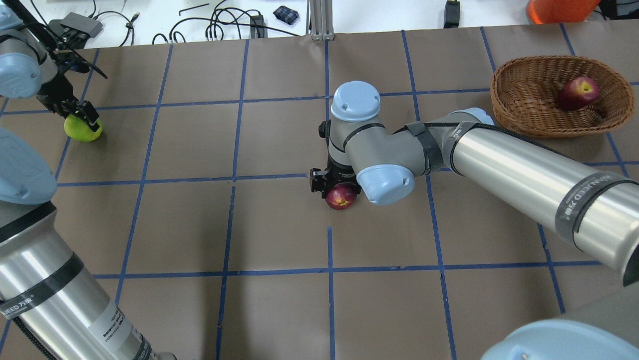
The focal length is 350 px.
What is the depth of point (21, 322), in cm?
40.9
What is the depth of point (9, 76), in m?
0.621
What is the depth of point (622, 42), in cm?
100.2
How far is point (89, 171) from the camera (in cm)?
92.8
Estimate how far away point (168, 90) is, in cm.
103.0
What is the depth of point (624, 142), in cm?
87.2
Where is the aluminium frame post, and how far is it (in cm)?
(319, 20), 99.9 cm
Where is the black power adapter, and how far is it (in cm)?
(452, 9), 117.1 cm
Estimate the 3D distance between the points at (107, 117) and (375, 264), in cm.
83.9
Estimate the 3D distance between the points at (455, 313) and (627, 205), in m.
0.519
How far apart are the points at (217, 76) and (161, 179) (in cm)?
35.1
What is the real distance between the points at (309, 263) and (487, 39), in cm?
83.8
